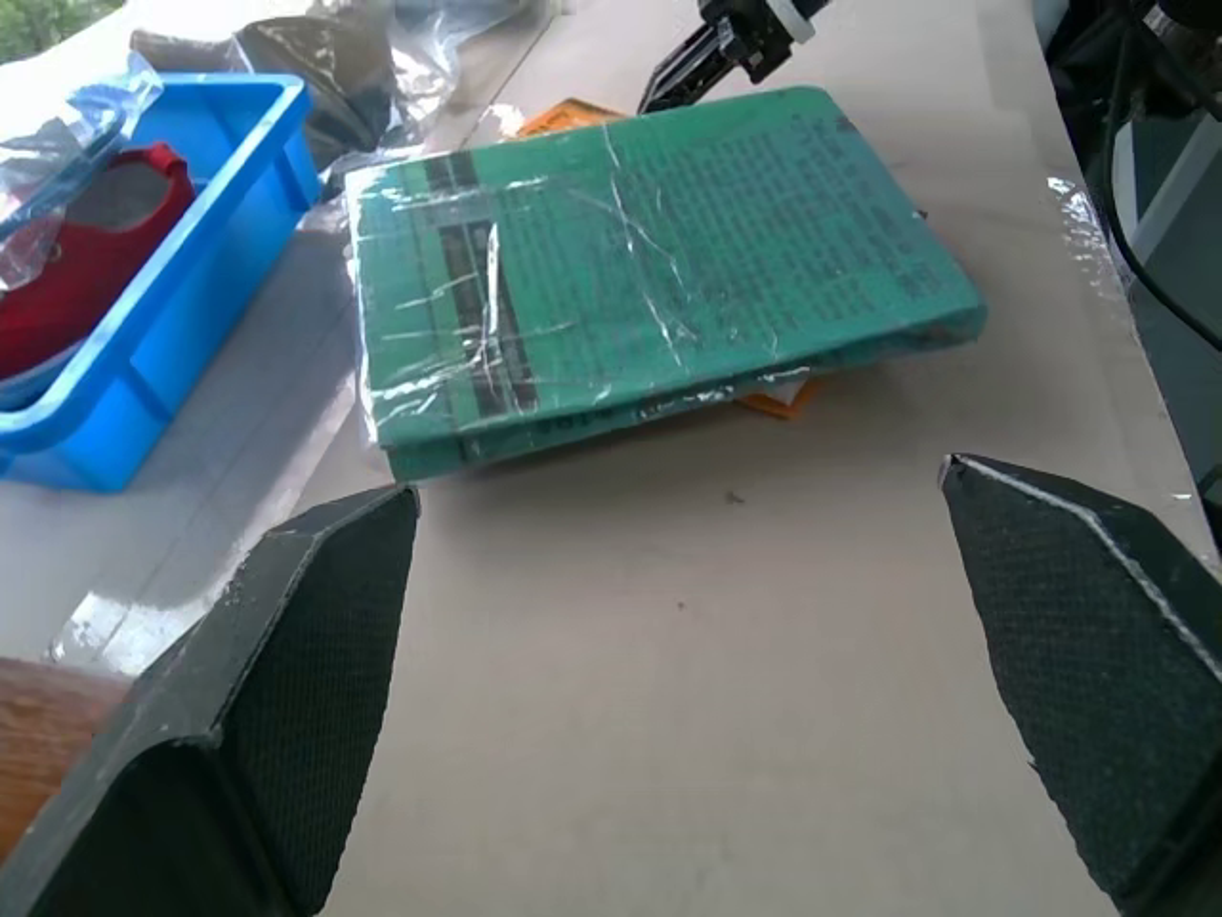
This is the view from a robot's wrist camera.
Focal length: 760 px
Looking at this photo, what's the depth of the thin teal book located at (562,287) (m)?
roughly 0.303 m

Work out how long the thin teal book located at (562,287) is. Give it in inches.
roughly 9.1 in

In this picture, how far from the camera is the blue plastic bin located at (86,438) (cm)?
roughly 28.4 cm

